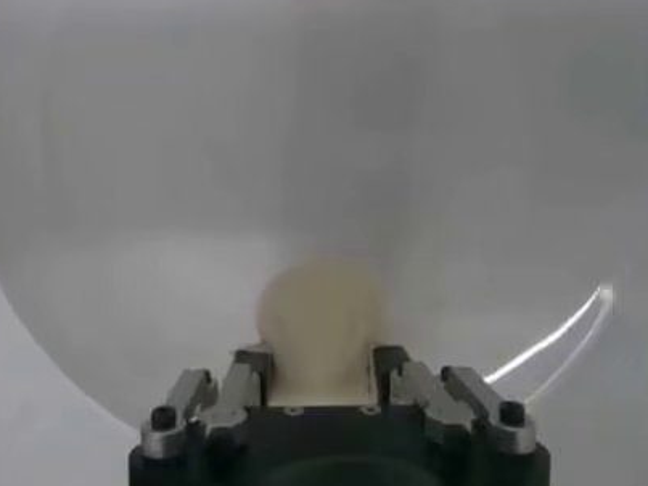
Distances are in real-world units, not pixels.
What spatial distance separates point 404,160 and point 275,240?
0.072m

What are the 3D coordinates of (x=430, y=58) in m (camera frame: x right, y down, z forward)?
(0.048, -0.085, 0.245)

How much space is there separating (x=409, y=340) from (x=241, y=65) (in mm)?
153

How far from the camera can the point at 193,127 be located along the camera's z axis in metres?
0.244

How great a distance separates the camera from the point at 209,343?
25.7 cm

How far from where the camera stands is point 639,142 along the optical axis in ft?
0.815

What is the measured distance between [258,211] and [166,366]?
88 millimetres

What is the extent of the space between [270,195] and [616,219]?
0.532 feet

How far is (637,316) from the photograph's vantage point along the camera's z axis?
27.0cm

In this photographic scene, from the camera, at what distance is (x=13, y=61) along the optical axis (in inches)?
8.93

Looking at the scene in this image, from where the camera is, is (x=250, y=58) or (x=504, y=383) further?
(x=504, y=383)

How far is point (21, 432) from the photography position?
26.0cm

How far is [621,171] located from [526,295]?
0.233 feet

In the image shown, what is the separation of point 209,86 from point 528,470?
0.645ft

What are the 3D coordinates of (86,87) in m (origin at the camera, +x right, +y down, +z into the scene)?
(-0.109, -0.071, 0.236)

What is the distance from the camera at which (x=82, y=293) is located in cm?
25.0

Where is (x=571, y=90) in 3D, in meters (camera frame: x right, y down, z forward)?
(0.112, -0.069, 0.245)

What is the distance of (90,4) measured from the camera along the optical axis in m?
0.229

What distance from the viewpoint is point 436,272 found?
0.258 m

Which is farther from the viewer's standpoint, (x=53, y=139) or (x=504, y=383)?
(x=504, y=383)
